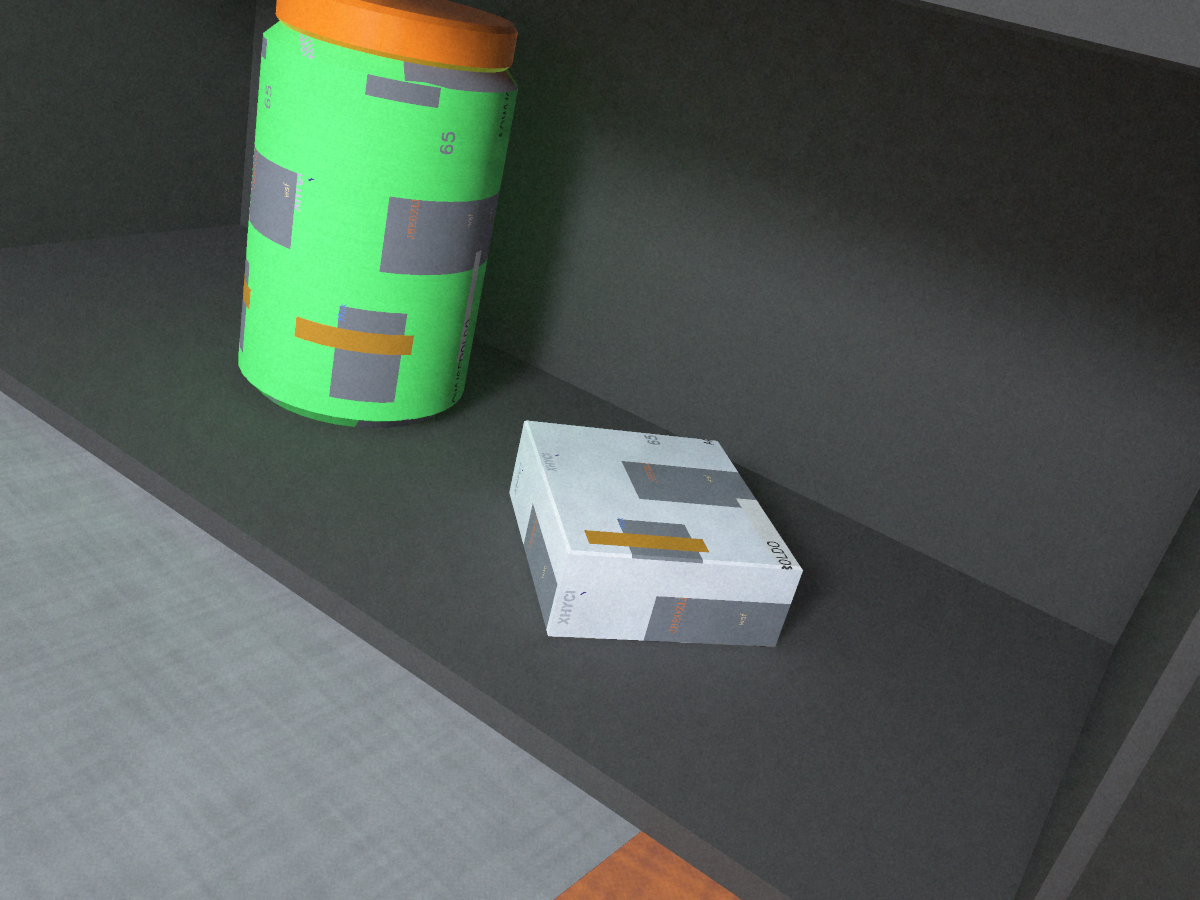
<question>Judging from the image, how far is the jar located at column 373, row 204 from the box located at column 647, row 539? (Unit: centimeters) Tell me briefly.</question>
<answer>Estimated: 14.5 centimeters.</answer>
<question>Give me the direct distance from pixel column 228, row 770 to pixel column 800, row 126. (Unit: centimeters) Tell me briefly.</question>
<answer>Just about 28.7 centimeters.</answer>
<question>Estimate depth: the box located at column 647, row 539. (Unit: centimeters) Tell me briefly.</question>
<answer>Somewhere near 30.3 centimeters.</answer>
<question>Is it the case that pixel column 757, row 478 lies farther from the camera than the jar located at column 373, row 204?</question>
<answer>Yes.</answer>
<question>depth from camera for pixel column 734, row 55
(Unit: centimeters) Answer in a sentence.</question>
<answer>It's roughly 39.1 centimeters from the lens.</answer>
